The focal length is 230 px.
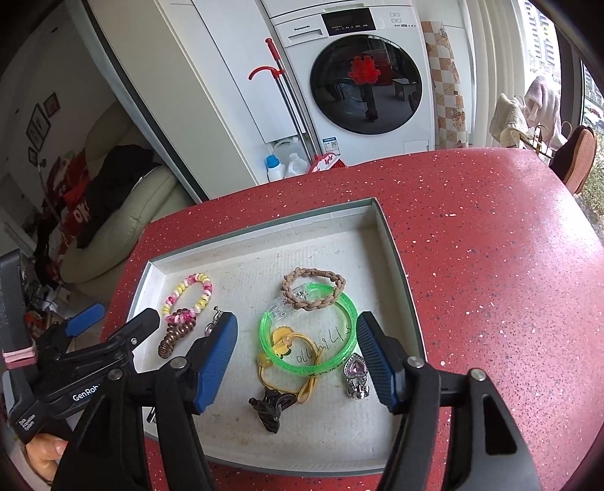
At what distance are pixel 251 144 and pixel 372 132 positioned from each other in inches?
22.25

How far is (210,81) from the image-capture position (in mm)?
628

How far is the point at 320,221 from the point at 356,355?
12.8 centimetres

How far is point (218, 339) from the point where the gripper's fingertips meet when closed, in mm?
51

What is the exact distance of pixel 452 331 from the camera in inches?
5.60

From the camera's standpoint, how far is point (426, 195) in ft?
0.74

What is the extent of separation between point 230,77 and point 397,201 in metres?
1.02

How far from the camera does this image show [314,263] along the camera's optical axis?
220mm

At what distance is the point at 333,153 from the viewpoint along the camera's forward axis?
1036mm

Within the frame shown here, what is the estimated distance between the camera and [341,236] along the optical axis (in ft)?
0.75

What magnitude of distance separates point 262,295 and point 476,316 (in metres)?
0.19

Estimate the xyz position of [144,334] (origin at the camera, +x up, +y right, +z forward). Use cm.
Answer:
(-5.7, -11.3, 14.0)

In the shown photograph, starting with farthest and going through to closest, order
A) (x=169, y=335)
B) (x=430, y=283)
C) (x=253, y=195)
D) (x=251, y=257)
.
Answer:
(x=253, y=195) > (x=251, y=257) > (x=169, y=335) > (x=430, y=283)

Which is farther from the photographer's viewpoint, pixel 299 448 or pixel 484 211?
pixel 484 211

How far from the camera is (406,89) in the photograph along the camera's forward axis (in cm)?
73.3

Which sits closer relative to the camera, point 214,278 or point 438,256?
point 438,256

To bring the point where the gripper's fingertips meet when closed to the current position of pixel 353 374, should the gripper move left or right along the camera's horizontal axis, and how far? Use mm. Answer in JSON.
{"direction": "right", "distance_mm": 40}

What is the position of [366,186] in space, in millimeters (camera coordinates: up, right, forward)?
(88, 87, 267)

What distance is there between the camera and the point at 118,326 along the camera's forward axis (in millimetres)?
280

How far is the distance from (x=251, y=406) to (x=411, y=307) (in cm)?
14.2

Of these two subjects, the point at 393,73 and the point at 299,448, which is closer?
the point at 299,448

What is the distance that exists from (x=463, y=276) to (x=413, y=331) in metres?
0.08

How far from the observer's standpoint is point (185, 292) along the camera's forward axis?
0.847 feet

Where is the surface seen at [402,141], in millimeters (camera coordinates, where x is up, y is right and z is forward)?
(574, 526, 952)

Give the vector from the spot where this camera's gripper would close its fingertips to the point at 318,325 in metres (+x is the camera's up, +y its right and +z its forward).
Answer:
(-0.018, 0.017, 0.053)

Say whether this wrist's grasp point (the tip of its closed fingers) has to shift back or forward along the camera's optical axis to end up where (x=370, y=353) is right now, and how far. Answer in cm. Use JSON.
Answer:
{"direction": "back", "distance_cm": 3.8}

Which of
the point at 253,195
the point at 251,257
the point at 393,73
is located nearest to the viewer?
the point at 251,257
